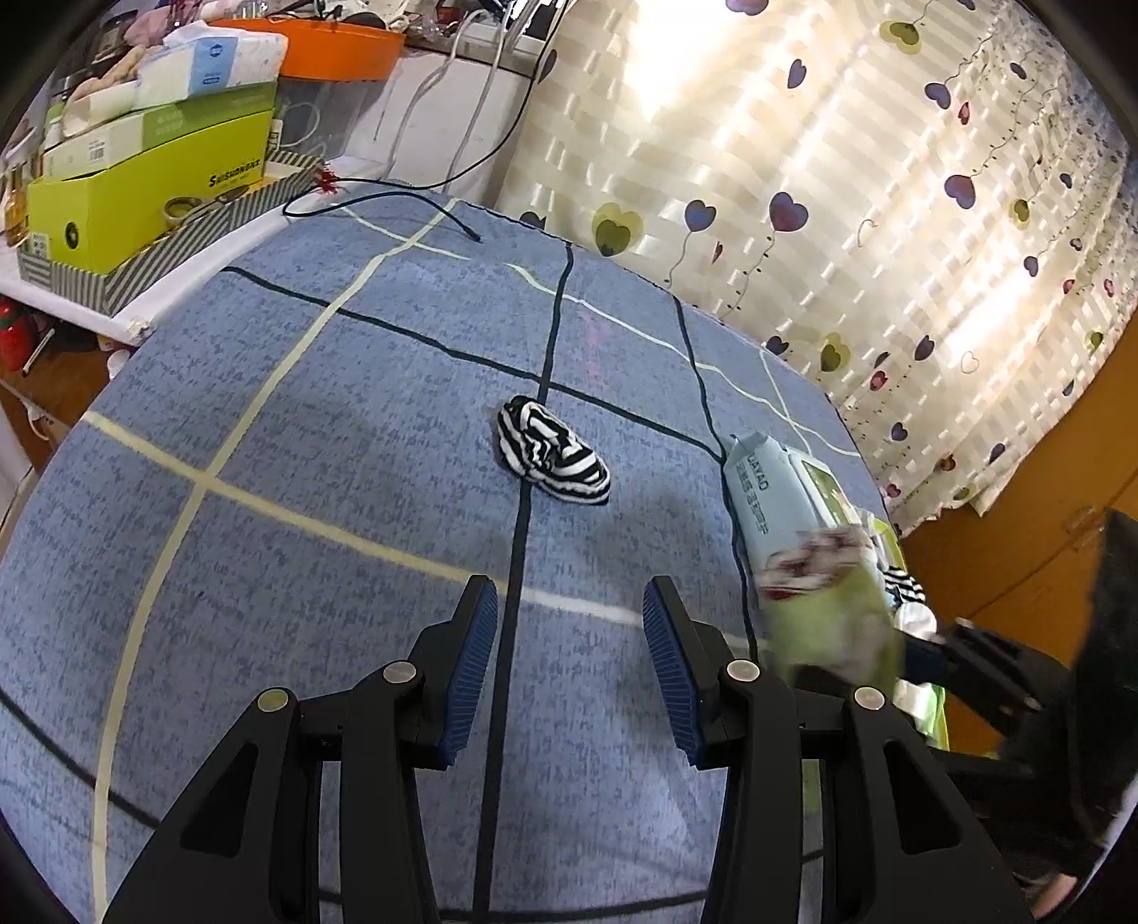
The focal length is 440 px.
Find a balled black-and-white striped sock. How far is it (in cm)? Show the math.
Pixel: (551, 463)
Opposite edges: (496, 413), (606, 502)
Apparent size = sqrt((606 - 496)**2 + (502 - 413)**2) = 141 px
True size ~ 8.1 cm
Distance = focal length * true size / apparent size = 440 * 8.1 / 141 = 25.3 cm
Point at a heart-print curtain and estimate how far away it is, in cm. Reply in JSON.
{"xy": [853, 212], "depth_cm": 46.1}
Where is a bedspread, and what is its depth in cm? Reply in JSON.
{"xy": [284, 568], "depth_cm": 15.8}
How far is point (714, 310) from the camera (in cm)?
68.1
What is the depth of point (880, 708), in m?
0.057
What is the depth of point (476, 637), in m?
0.097
